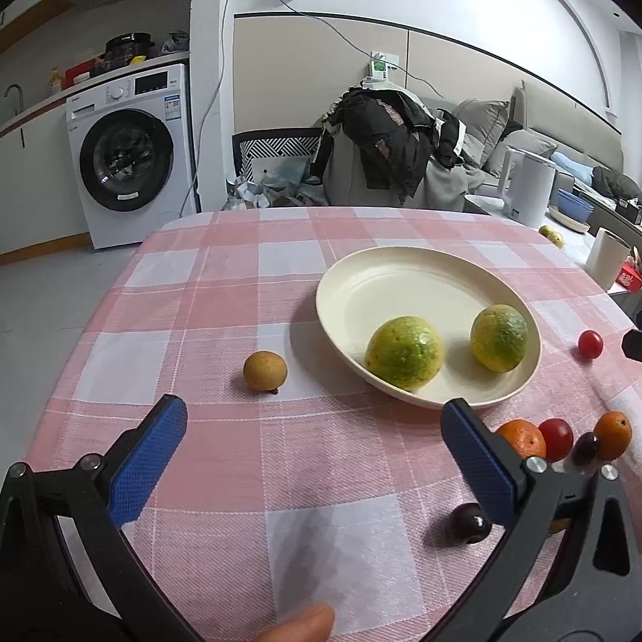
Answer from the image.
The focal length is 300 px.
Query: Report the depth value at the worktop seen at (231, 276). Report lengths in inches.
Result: Around 12.0in.
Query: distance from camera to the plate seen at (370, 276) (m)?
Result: Around 0.290m.
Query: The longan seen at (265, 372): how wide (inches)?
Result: Around 1.1in.
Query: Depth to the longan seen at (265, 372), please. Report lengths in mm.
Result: Around 184mm.
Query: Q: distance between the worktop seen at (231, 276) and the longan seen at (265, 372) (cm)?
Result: Around 15.0cm.
